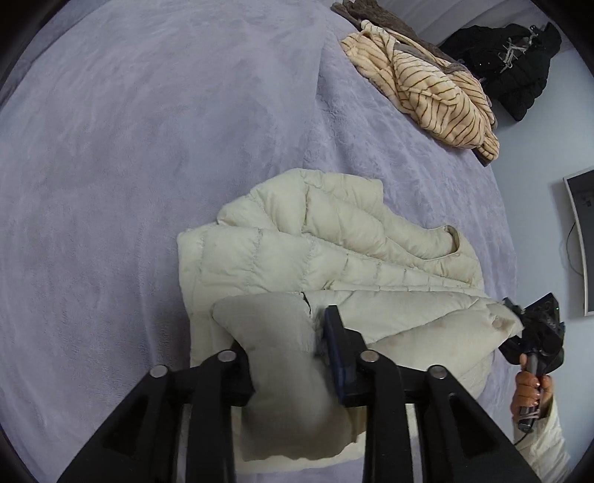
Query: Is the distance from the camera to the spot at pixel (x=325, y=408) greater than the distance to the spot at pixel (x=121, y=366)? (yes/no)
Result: no
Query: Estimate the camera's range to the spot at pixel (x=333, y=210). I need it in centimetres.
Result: 18.7
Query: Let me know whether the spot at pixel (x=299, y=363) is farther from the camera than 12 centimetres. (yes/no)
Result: no
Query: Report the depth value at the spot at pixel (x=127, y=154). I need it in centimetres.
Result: 14.5
